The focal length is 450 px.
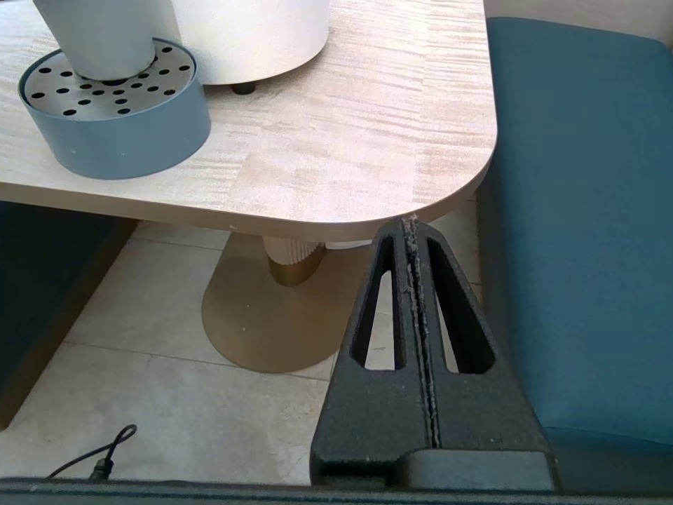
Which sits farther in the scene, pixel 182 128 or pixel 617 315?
pixel 617 315

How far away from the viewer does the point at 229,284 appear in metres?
1.190

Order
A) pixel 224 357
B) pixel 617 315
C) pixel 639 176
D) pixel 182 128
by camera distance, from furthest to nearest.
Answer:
pixel 224 357 > pixel 639 176 > pixel 617 315 > pixel 182 128

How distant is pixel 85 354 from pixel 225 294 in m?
0.335

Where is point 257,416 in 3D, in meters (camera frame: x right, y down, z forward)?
(-0.170, 0.352, 0.990)

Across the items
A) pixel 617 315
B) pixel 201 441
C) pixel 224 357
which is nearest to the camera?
pixel 617 315

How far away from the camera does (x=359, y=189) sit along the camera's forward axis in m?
0.340

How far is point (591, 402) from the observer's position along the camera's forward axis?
54.8 cm

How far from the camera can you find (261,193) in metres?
0.336

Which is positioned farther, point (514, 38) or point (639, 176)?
point (514, 38)

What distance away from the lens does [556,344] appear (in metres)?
0.600

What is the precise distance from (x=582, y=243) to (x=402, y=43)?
0.447 metres

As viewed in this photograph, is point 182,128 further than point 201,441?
No

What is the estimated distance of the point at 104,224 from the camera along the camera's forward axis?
45.69 inches

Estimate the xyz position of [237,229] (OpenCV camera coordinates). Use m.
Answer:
(-0.072, -0.017, 0.334)

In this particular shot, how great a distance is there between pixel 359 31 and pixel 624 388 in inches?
21.37

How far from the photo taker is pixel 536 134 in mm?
911

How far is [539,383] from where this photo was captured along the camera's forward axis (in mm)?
577

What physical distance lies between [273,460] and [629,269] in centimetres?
74.8

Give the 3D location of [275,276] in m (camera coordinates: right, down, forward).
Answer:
(-0.159, 0.061, 1.187)

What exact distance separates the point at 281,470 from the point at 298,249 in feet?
1.578

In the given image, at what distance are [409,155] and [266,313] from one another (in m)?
0.835

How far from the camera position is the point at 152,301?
117.6 cm
